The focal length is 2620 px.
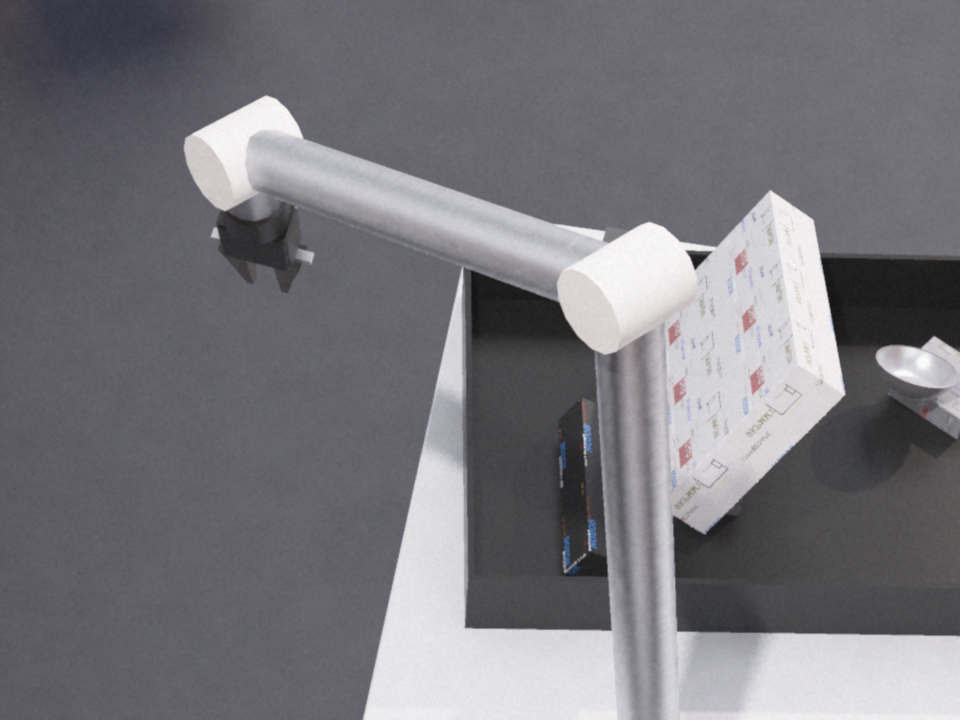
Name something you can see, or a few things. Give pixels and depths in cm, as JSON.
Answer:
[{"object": "box", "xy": [748, 361], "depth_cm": 231.4}]

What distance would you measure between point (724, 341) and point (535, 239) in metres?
0.612

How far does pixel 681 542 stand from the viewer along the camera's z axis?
2.426 meters

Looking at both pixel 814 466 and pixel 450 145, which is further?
pixel 450 145

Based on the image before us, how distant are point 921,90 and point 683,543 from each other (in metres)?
1.710

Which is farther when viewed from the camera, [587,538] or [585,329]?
[587,538]

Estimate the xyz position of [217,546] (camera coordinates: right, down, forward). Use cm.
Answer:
(-33.6, 23.9, 335.6)

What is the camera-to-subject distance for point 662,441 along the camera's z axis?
6.054ft

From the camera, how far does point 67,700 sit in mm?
3196

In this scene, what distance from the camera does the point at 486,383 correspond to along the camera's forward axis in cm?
254.0

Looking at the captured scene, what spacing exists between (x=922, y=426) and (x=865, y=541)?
0.511 feet

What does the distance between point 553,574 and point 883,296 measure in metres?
0.477

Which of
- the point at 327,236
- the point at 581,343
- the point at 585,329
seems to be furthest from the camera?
the point at 327,236

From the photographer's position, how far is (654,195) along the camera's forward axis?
12.449 ft

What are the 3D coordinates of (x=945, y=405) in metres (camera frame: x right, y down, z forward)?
(0.446, 0.044, 2.509)

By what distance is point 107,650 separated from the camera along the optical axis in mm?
3246

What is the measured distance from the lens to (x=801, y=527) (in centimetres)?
244.4

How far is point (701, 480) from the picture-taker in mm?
2298
